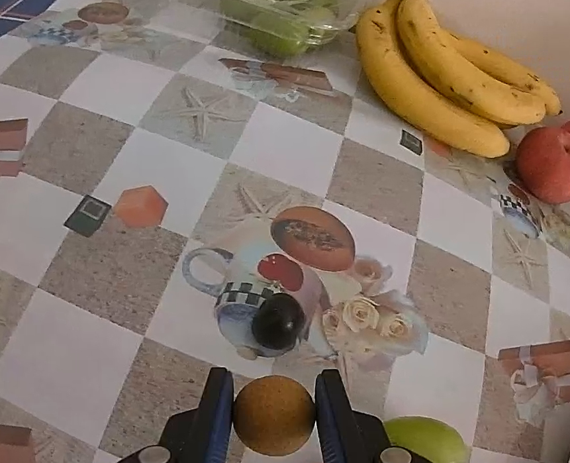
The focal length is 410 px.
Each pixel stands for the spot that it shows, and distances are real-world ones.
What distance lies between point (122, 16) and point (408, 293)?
34.3 cm

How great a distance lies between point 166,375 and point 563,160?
35.3cm

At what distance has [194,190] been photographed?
24.2 centimetres

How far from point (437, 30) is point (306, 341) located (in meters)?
0.268

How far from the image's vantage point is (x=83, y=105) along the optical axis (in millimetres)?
251

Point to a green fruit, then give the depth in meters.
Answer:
(427, 442), 0.162 meters

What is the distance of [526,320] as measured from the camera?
257 millimetres

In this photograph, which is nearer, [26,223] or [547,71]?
[26,223]

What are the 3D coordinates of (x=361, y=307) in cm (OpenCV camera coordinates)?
(4.4, 4.4, 23.0)

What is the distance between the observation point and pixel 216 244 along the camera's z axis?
0.747 feet

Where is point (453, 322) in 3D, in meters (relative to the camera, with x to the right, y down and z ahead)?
(0.108, 0.056, 0.240)

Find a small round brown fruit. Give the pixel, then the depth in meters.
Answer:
[274,414], 0.106 meters

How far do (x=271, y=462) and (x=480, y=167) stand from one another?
29.3cm

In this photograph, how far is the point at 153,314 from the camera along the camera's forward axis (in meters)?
0.198

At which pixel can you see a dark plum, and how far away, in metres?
(277,324), 0.190 metres

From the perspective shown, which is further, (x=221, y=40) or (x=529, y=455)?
(x=221, y=40)

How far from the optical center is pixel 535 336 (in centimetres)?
25.3

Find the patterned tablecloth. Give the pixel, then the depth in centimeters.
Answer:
(77, 308), 18.9 centimeters

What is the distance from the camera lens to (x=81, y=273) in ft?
0.651

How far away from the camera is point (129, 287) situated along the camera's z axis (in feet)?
0.663
